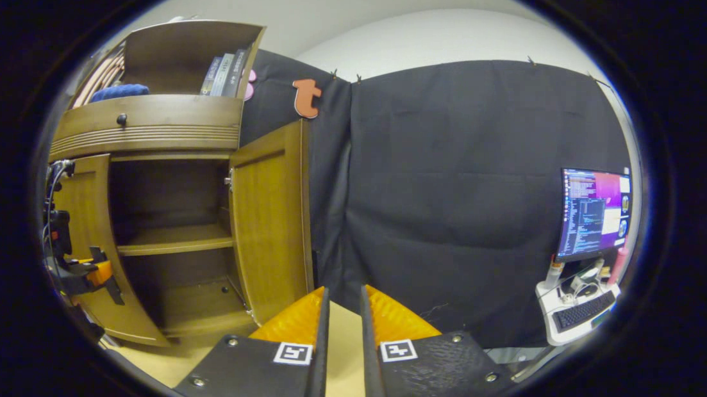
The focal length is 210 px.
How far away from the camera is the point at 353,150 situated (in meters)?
1.099

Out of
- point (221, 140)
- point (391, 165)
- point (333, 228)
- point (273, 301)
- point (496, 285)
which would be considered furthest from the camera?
point (333, 228)

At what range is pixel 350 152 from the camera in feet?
3.651

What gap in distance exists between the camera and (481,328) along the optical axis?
1.869 feet

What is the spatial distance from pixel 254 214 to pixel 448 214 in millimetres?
694

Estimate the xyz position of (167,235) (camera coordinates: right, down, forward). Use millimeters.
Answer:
(-488, 107, 361)

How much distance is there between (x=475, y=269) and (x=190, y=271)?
1101 mm

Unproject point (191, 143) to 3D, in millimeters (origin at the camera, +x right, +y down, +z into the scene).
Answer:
(-327, -131, 304)

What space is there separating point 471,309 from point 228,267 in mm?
1000

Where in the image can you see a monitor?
[593, 214]

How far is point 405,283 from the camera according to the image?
83.9 centimetres

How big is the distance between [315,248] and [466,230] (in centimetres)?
72.6

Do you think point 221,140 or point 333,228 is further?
point 333,228

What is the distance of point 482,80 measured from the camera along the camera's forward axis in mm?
630

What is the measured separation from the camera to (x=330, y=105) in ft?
3.425

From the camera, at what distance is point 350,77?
3.777 ft

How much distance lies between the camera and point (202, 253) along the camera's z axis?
0.593 m

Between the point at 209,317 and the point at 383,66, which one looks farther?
the point at 383,66
